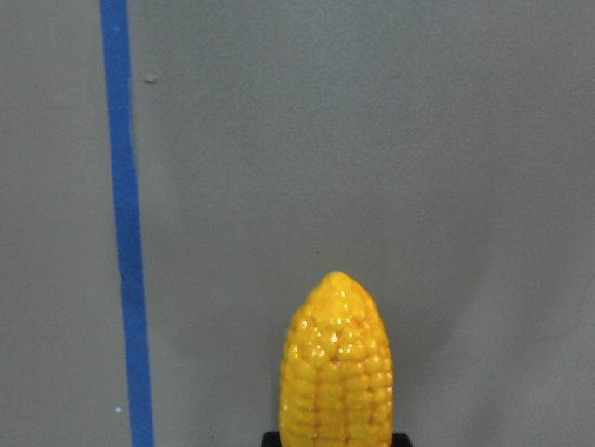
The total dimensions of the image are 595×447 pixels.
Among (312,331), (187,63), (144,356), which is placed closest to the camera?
(312,331)

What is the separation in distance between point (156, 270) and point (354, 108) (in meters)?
0.100

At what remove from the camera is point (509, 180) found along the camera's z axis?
0.159m

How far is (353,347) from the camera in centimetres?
13.1

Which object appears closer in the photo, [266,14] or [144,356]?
[266,14]

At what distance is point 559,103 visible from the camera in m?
0.153

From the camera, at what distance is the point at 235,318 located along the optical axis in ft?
0.572

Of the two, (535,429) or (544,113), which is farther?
(535,429)

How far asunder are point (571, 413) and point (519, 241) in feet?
0.250

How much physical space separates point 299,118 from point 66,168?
93 millimetres

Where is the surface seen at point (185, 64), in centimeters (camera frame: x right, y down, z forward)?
(-4.1, -5.8, 15.8)

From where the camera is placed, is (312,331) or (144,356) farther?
(144,356)

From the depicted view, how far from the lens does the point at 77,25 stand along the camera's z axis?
0.157 metres

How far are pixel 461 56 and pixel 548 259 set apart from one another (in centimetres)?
8.3

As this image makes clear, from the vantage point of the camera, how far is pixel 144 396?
18.3cm

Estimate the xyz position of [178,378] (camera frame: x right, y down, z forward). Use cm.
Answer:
(-5.0, 6.6, 18.0)

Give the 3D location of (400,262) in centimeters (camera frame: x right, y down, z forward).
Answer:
(4.0, 1.6, 16.6)

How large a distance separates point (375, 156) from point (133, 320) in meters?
0.118

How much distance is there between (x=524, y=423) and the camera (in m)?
0.175

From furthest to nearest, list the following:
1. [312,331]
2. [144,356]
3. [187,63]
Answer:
[144,356] → [187,63] → [312,331]

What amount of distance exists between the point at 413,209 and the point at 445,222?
1.3cm

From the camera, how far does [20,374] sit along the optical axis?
0.605 feet

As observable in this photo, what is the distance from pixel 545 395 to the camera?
0.173 meters
